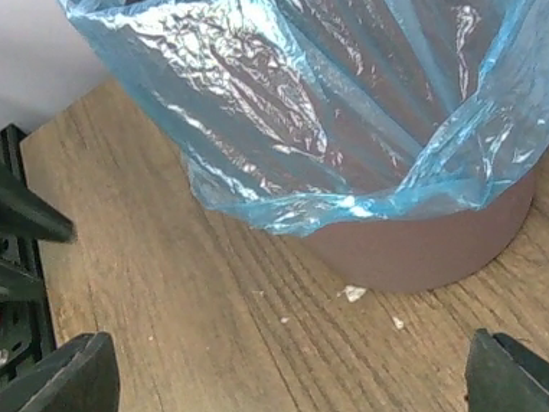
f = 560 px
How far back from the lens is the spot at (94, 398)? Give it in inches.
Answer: Around 3.4 inches.
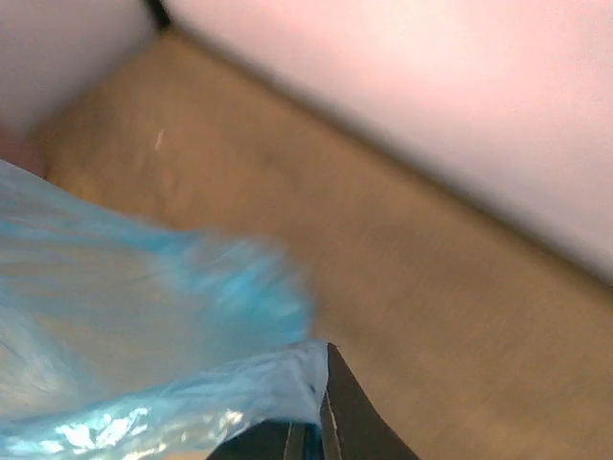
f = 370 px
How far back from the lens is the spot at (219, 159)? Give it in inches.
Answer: Around 19.6 inches.
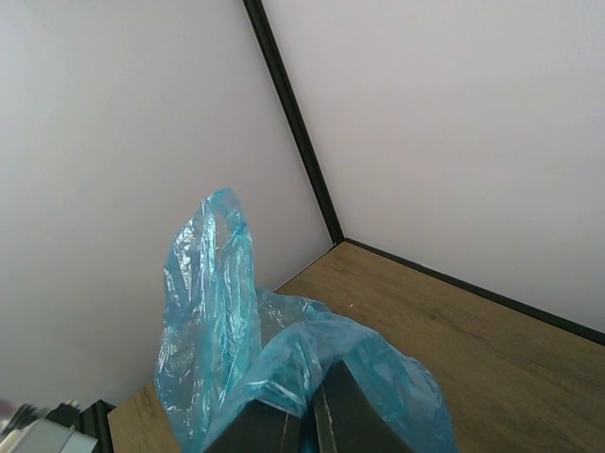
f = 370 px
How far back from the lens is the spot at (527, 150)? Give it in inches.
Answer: Around 20.6 inches.
